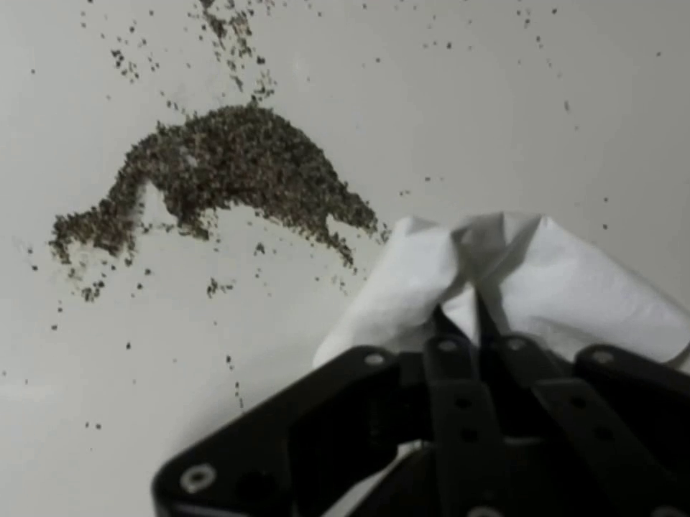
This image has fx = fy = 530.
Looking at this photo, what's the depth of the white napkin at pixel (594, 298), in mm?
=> 144mm from the camera.
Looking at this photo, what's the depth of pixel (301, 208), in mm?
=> 172mm from the camera.
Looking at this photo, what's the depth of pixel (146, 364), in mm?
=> 166mm from the camera.
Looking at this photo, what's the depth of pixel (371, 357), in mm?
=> 120mm from the camera.
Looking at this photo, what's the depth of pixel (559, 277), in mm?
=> 145mm from the camera.
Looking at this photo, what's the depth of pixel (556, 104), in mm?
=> 184mm from the camera.
